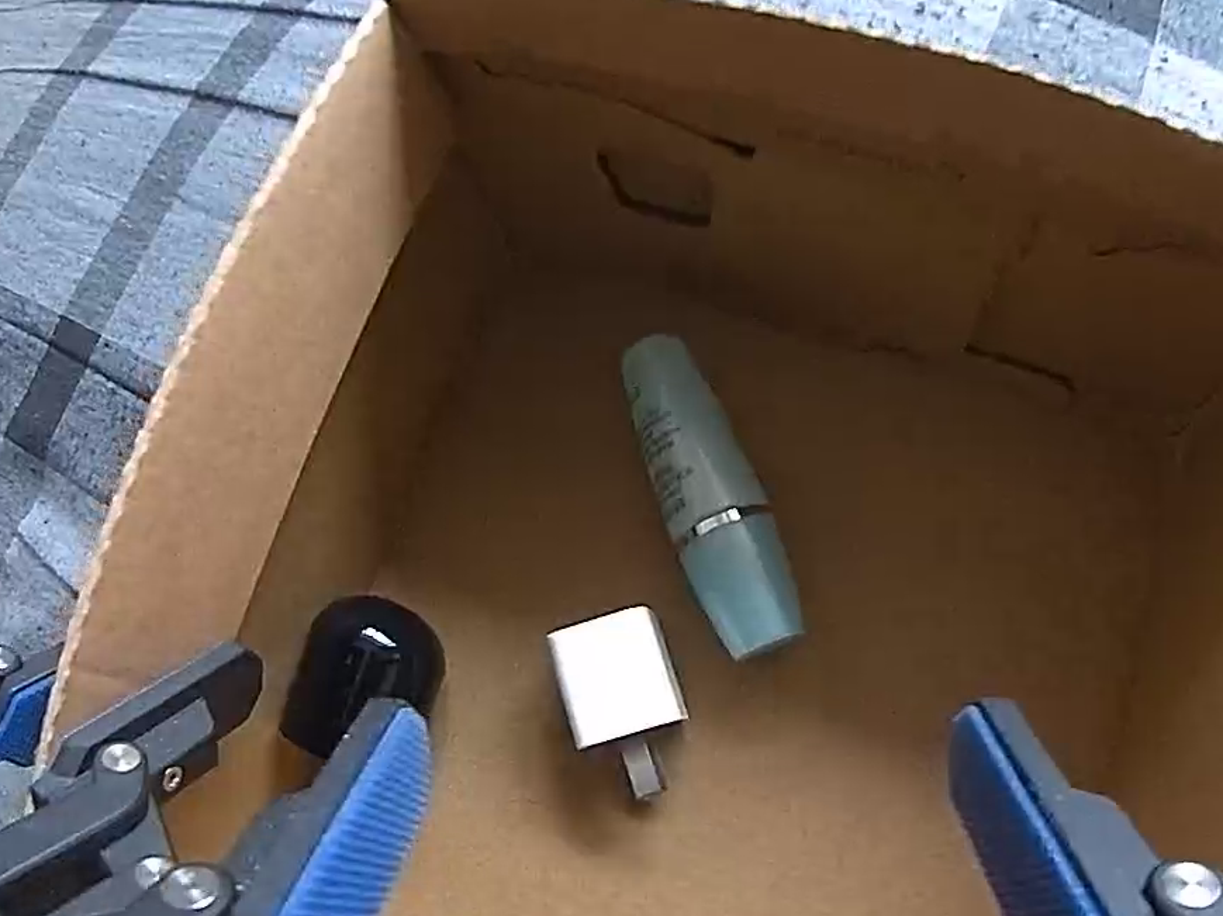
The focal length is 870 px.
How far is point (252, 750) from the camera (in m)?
0.19
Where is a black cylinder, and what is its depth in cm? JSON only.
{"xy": [368, 667], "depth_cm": 19.8}
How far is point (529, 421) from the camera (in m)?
0.24
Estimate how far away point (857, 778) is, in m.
0.21
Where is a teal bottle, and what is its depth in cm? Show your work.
Position in the image: (712, 505)
Edges: (646, 336), (771, 649)
Size in pixels = sqrt((771 - 646)^2 + (649 - 336)^2) = 337 px
Physical size: about 8.6 cm
Depth = focal length * physical size / size in pixels = 870 * 8.6 / 337 = 22.2 cm
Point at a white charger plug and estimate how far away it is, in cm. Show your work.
Position in the image: (607, 681)
Edges: (597, 617), (651, 800)
Size in pixels = sqrt((651 - 597)^2 + (800 - 617)^2) = 191 px
Physical size: about 4.6 cm
Depth = focal length * physical size / size in pixels = 870 * 4.6 / 191 = 21.0 cm
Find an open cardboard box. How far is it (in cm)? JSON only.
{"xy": [206, 379], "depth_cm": 14.3}
